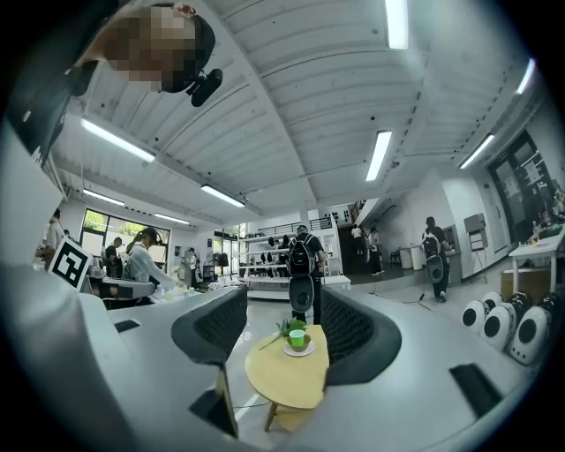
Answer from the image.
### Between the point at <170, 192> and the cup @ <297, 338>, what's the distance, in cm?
388.1 cm

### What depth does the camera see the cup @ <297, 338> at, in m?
0.503 m

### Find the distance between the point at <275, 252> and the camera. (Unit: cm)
345.0 cm

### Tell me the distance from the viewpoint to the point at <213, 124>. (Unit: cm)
140.0 cm

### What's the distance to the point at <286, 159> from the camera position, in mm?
2235 mm

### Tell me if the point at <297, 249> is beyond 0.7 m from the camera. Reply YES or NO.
YES

